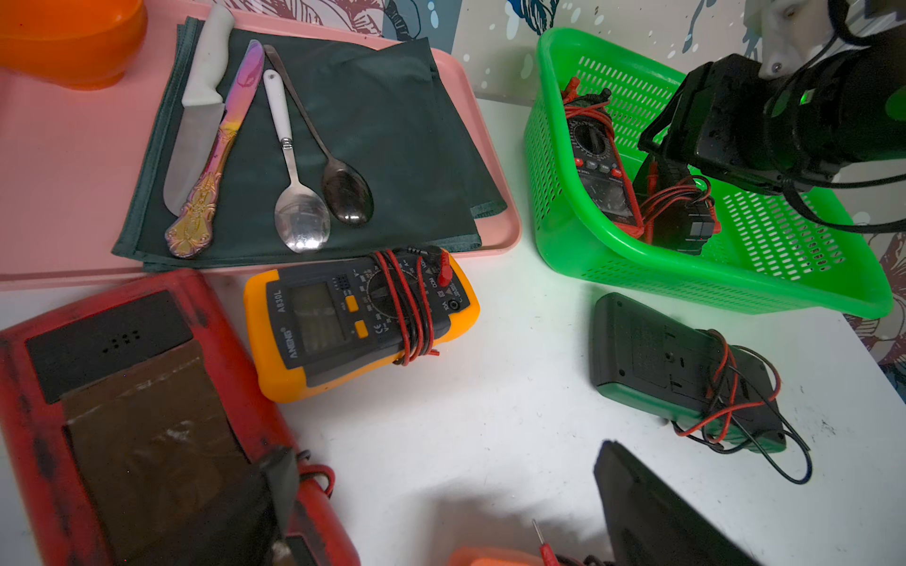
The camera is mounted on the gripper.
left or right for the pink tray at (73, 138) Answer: That's left.
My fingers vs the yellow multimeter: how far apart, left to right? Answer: Roughly 7.1cm left for the yellow multimeter.
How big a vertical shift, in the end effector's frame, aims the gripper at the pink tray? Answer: 6.9cm up.
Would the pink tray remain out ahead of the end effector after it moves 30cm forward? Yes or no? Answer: No
